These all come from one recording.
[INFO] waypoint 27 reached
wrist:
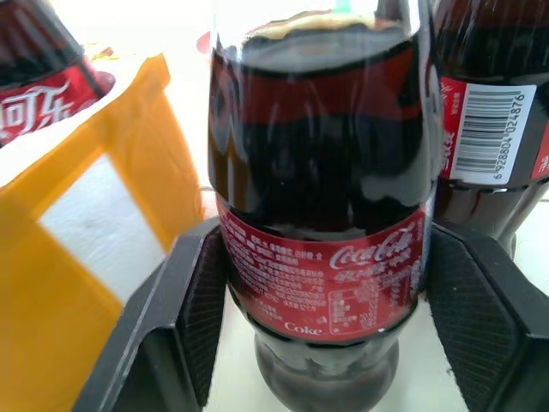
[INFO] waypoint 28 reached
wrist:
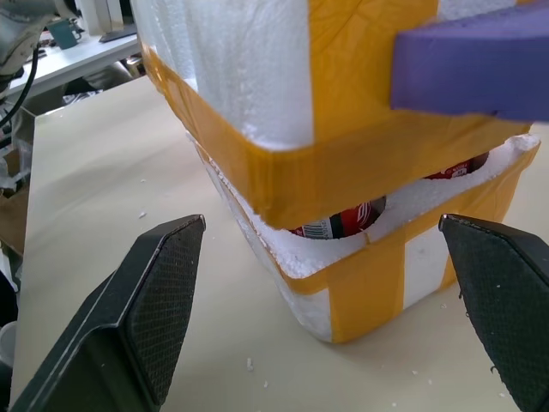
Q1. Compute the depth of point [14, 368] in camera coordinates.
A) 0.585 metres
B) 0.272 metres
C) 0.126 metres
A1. B) 0.272 metres

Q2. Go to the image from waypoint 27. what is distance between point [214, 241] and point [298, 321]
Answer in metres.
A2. 0.026 metres

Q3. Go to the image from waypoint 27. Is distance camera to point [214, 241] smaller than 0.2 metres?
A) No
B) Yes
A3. B) Yes

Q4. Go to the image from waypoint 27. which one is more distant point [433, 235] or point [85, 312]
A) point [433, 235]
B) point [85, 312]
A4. B) point [85, 312]

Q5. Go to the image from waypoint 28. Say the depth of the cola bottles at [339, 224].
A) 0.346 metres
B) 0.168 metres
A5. B) 0.168 metres

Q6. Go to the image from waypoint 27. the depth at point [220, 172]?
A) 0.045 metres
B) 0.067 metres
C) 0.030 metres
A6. B) 0.067 metres

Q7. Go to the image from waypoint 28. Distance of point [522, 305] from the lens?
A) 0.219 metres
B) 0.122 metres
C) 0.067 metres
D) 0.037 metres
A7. C) 0.067 metres

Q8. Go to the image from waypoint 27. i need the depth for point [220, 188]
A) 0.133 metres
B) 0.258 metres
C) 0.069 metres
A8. C) 0.069 metres

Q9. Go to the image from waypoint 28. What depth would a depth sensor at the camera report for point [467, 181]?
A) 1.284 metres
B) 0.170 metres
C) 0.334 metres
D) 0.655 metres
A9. B) 0.170 metres

